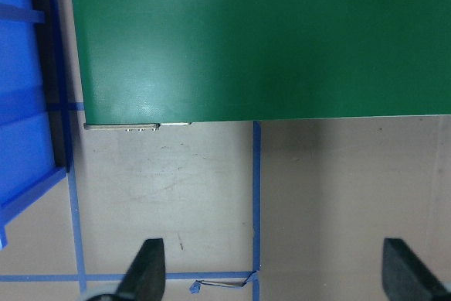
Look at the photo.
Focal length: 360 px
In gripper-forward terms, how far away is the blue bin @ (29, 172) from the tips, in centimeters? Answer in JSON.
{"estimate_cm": 23.4}
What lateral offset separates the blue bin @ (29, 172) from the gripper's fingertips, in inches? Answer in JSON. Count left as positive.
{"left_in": 10.2}
